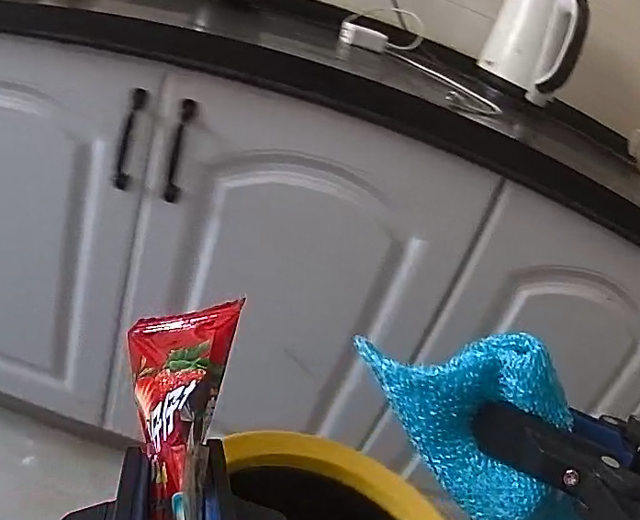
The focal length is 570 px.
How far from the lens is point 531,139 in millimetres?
636

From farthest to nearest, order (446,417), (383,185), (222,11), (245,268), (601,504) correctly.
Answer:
(222,11) > (245,268) > (383,185) > (446,417) > (601,504)

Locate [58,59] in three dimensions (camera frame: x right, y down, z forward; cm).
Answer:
(-28.4, -24.1, 57.4)

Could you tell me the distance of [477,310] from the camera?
0.713m

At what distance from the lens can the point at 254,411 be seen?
0.808m

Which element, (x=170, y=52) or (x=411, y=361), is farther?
(x=411, y=361)

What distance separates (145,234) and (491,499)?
583 millimetres

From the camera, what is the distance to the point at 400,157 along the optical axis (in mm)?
626

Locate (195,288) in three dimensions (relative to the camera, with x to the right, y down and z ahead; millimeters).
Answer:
(-160, 35, 715)

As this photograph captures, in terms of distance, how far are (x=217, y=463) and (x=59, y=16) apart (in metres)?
0.596

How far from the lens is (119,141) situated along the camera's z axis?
62.3 centimetres

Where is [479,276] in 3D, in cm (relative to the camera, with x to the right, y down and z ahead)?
(20.2, 1.7, 69.2)

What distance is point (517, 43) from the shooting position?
2.991ft

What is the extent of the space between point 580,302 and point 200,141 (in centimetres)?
52.3

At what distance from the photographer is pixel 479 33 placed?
3.517 feet

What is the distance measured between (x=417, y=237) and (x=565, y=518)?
501 mm

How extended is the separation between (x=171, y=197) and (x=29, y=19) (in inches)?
10.68

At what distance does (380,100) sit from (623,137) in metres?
0.847

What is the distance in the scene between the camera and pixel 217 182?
25.50 inches

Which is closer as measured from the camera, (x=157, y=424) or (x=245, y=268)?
(x=157, y=424)

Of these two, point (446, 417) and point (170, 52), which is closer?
point (446, 417)

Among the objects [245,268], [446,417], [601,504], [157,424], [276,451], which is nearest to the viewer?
[157,424]

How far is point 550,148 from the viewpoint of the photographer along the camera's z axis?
645mm
